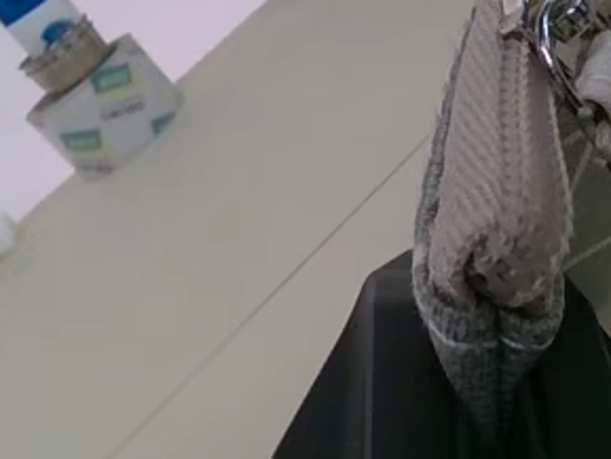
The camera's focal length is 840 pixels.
(1) Find the distance between the spot at (371, 240) and the camera.
Solution: 11.1 inches.
(2) How far from the camera would you say the spot at (476, 155) is?
Solution: That's 2.7 inches.
(3) Please report the distance between the lens and the spot at (542, 443).
Solution: The camera is 2.4 inches from the spot at (542, 443).
(4) Taking 34 inches as the threshold, is the spot at (94, 149) beyond it from the camera? Write 1 for yes and 0 for no.
Solution: 0
(5) What's the depth to the spot at (237, 326)?
Solution: It's about 11.7 inches away.
(6) From this vantage point, how far off is the spot at (466, 123)?
Solution: I'd say 2.8 inches.
(7) What's the camera depth reading for the spot at (130, 102)?
Solution: Close to 21.6 inches.
(8) I need the actual distance from the spot at (542, 443) to the spot at (476, 155), not the on-screen one.
Solution: Approximately 0.9 inches.
